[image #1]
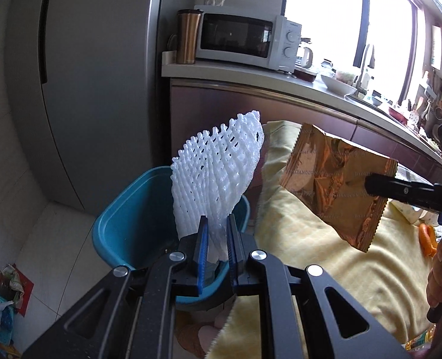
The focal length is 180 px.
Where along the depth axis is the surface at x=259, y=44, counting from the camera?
roughly 57.0 centimetres
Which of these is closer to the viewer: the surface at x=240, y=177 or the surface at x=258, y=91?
the surface at x=240, y=177
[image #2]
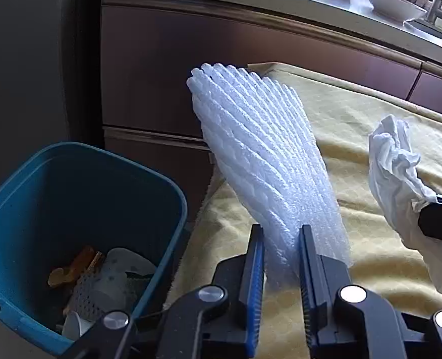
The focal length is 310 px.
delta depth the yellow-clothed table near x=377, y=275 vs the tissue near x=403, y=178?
roughly 5.5 centimetres
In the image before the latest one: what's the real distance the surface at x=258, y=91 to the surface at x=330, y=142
roughly 46.8 centimetres
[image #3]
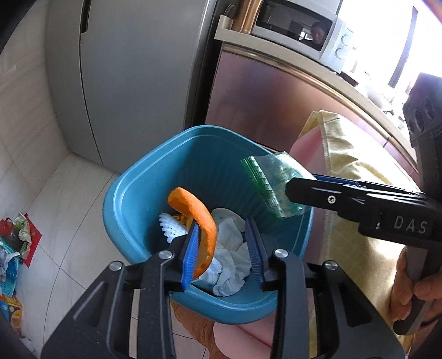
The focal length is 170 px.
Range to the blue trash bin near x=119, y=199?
roughly 13.7 centimetres
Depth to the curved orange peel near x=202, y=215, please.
roughly 12.3 centimetres
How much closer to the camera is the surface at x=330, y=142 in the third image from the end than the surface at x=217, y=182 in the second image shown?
12.3 centimetres
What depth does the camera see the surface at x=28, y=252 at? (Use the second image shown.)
roughly 30.9 centimetres
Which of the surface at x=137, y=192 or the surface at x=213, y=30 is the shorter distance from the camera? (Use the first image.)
the surface at x=137, y=192
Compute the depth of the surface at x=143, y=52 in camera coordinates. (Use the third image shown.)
roughly 36.1 centimetres
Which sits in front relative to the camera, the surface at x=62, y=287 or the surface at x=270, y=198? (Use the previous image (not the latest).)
the surface at x=270, y=198
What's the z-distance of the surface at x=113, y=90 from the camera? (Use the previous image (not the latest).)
roughly 65.6 centimetres
